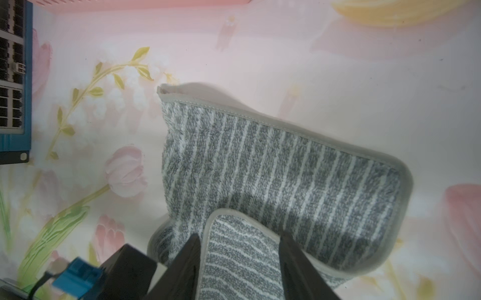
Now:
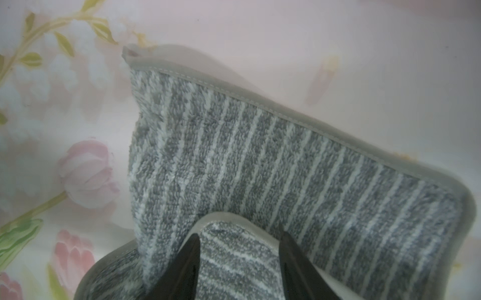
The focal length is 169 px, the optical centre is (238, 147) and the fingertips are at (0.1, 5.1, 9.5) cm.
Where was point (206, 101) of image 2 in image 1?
[210, 118]
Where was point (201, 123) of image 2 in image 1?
[208, 134]
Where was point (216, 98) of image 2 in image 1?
[217, 115]
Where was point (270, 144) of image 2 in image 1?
[258, 143]
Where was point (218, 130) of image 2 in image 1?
[220, 137]
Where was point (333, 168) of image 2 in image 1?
[304, 156]
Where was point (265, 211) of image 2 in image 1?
[258, 195]
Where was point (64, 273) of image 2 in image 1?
[101, 250]
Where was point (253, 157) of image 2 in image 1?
[247, 154]
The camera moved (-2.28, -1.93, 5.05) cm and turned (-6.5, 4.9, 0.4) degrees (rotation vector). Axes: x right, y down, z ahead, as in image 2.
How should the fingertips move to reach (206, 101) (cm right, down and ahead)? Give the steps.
Match in image 1: (210, 118)
Lens distortion: small
Corrected for the turn = (210, 118) rotated by (6.5, -4.9, -0.4) degrees = (194, 97)
Parallax in x = 194 - 206 = -12 px
Pixels from centre = 194 - 238 = -44 px
Depth = (focal length × move right - pixels from centre × move ahead) / parallax = (169 × (-2.28) - (-44) × 5.05) / (-12) = (-385.32 - (-222.2)) / (-12) = -163.12 / (-12) = 13.6 cm
Right of the camera ≈ -2.6 cm
Down from the camera ≈ -3.5 cm
Offset = (right, down, depth) - fingertips = (-2.6, -3.5, 13.6) - (0.1, 5.1, 9.5) = (-2.7, -8.6, 4.1) cm
Would the fingertips close on that exact spot? no
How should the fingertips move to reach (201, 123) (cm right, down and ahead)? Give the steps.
Match in image 1: (208, 134)
Lens distortion: small
Corrected for the turn = (208, 134) rotated by (6.5, -4.9, -0.4) degrees = (192, 114)
Parallax in x = 192 - 201 = -9 px, too small to triangulate
Depth ≈ 13.0 cm
Right of the camera = (x - centre x) × depth / focal length = (201 - 238) × 13.0 / 169 = -2.8 cm
Down from the camera = (y - centre y) × depth / focal length = (123 - 147) × 13.0 / 169 = -1.8 cm
Offset = (right, down, depth) - fingertips = (-2.8, -1.8, 13.0) - (0.1, 5.1, 9.5) = (-2.9, -6.9, 3.5) cm
Would the fingertips close on that exact spot? no
